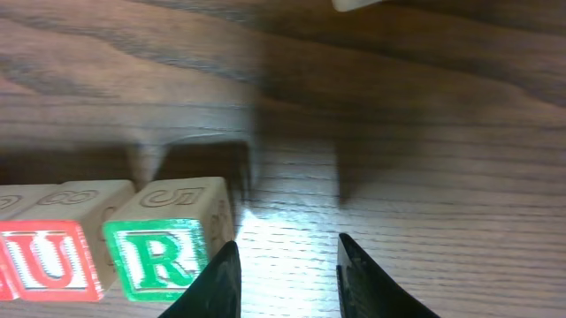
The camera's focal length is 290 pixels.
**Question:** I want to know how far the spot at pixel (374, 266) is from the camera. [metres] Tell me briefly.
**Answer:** The distance from the camera to the spot at pixel (374, 266) is 0.071m.

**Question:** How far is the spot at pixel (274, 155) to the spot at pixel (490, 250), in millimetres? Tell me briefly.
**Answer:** The estimated distance from the spot at pixel (490, 250) to the spot at pixel (274, 155) is 92mm.

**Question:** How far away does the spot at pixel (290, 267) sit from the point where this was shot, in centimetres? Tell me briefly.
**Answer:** The spot at pixel (290, 267) lies at roughly 11.9cm from the camera.

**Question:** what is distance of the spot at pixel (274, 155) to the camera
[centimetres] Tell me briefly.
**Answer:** Measured from the camera, the spot at pixel (274, 155) is 10.4cm away.

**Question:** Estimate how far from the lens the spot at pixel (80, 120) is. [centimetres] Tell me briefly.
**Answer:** The spot at pixel (80, 120) appears at a camera distance of 10.5cm.

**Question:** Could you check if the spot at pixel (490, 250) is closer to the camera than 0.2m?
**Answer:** Yes.

